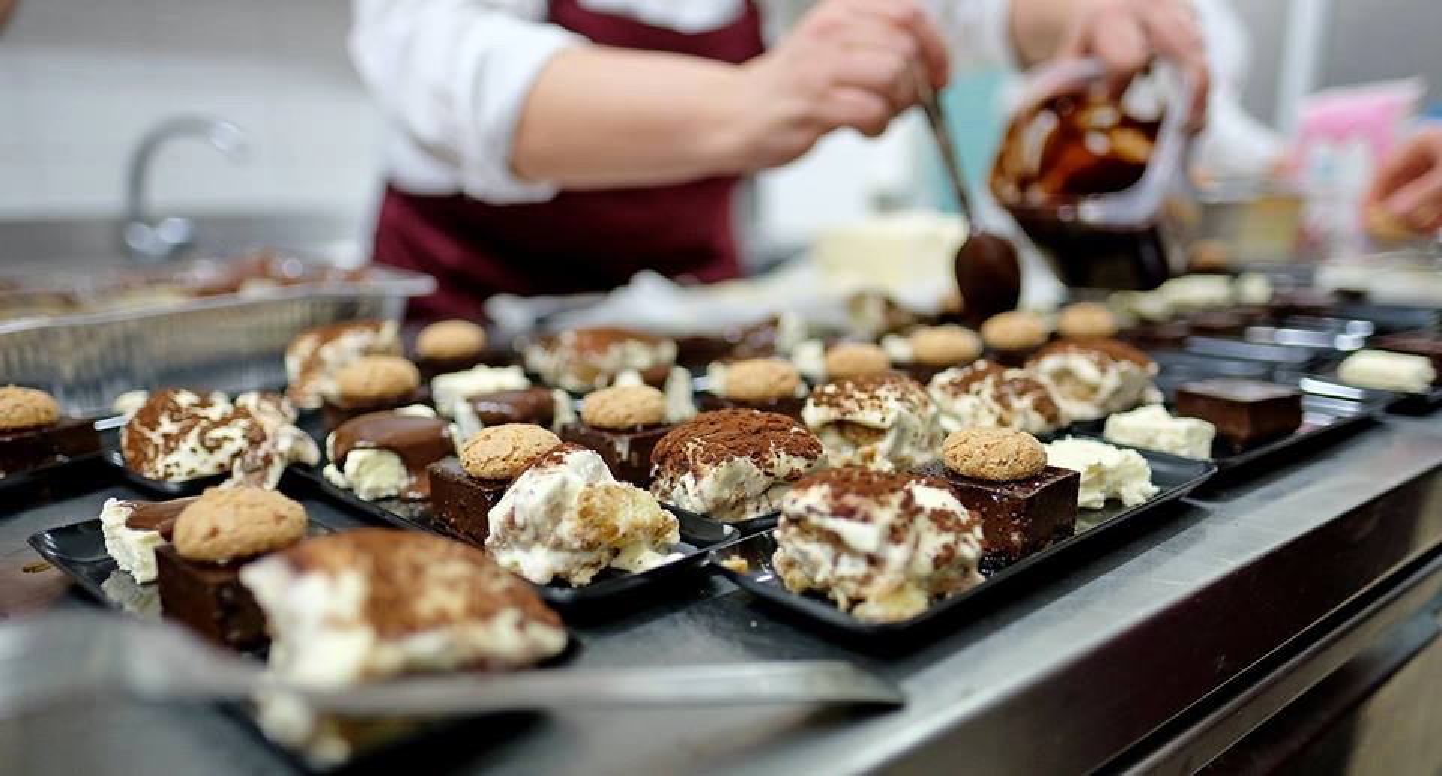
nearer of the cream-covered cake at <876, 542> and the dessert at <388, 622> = The dessert
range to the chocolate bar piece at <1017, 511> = 39.3 centimetres
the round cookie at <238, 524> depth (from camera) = 35.4 centimetres
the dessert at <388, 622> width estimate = 5.6 centimetres
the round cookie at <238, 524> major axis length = 3.2 centimetres
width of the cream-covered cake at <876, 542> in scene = 5.1 centimetres
